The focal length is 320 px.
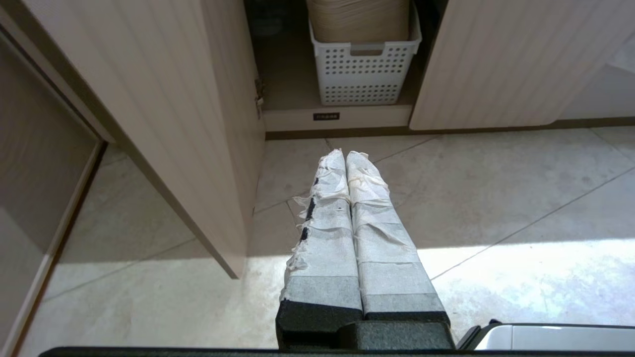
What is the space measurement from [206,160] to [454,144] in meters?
0.743

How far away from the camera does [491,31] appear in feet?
2.154

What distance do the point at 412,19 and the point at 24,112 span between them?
2.987ft

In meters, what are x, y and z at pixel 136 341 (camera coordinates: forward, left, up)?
(0.663, 0.375, -0.329)

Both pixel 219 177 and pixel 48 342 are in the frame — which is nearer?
pixel 219 177

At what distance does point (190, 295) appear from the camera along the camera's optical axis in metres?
0.714

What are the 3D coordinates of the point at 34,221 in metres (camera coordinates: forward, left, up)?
(0.713, 0.629, -0.087)

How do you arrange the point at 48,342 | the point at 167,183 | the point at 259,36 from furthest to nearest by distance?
the point at 259,36
the point at 48,342
the point at 167,183

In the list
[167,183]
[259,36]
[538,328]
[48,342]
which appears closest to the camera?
[167,183]

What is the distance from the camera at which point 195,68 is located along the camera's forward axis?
1.347ft

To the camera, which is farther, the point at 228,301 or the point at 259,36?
the point at 259,36

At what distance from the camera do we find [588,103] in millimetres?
872

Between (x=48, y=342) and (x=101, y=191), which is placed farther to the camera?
(x=101, y=191)

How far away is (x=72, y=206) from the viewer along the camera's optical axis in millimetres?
815

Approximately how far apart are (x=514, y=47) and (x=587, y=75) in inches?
9.19

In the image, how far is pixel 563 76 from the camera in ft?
2.505

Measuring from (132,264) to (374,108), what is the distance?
2.339 feet

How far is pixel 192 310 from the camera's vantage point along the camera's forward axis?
0.697 m

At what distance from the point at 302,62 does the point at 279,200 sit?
46.0cm

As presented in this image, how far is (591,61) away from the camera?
730mm

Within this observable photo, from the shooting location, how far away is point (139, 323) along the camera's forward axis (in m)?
0.685

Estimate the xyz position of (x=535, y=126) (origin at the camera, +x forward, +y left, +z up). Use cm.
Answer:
(97.2, -65.5, 17.0)
